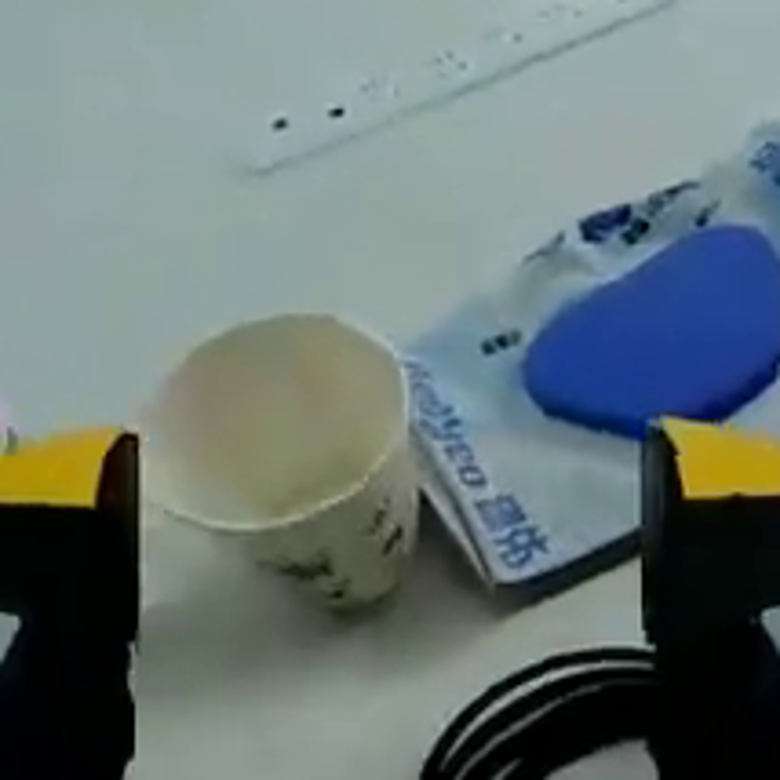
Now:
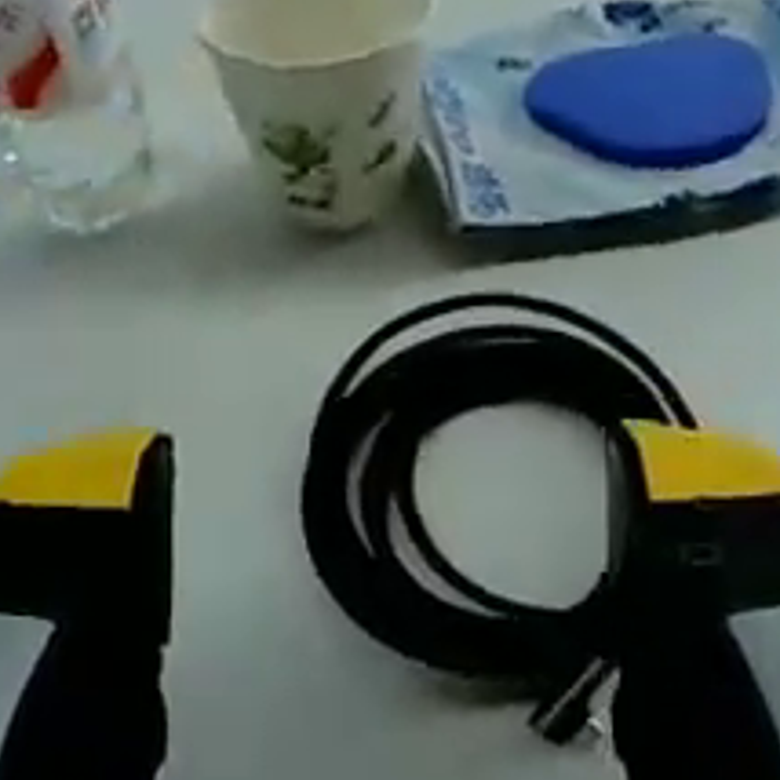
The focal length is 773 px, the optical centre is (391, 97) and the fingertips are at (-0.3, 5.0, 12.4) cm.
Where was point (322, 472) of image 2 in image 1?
out of view
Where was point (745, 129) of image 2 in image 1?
[777, 347]
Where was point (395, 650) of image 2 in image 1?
out of view
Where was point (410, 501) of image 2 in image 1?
out of view
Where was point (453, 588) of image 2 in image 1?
out of view
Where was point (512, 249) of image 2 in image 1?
[558, 585]
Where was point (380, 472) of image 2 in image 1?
out of view
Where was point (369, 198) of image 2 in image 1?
[387, 572]
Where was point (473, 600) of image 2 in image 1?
out of view
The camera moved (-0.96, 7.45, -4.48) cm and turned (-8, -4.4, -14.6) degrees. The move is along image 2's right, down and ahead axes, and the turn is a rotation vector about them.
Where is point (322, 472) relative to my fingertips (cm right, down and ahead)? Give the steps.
In image 1: out of view, so can't triangulate
Estimated depth ~ 18.6 cm
Right of the camera ~ -1.8 cm
Down from the camera ~ 9.9 cm
Offset = (right, down, depth) - fingertips = (-1.8, 9.9, 18.6) - (-0.3, 5.0, 12.4) = (-1.5, 4.9, 6.2) cm
Between the fingers? no
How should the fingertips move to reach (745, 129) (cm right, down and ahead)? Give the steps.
In image 1: (777, 347)
Lens distortion: too large to triangulate
Estimated depth ~ 27.8 cm
Right of the camera ~ 13.8 cm
Down from the camera ~ 1.2 cm
Offset = (right, down, depth) - fingertips = (13.8, 1.2, 27.8) - (-0.3, 5.0, 12.4) = (14.1, -3.8, 15.4) cm
Between the fingers? no
